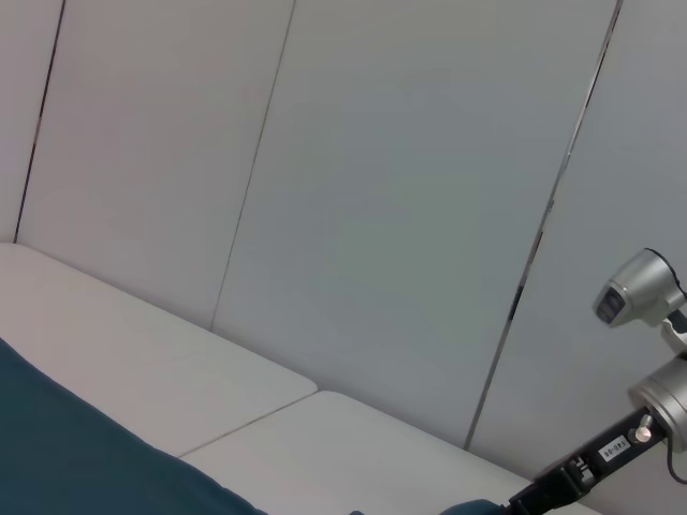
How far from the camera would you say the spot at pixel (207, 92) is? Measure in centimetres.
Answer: 91.9 cm.
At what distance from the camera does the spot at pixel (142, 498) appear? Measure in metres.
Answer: 0.501 m.
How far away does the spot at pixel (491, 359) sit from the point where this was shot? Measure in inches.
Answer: 30.6 in.
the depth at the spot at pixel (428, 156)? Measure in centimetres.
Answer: 79.4 cm.
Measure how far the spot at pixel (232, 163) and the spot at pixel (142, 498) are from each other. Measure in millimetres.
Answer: 518 mm.
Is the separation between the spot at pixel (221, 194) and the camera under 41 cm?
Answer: No.
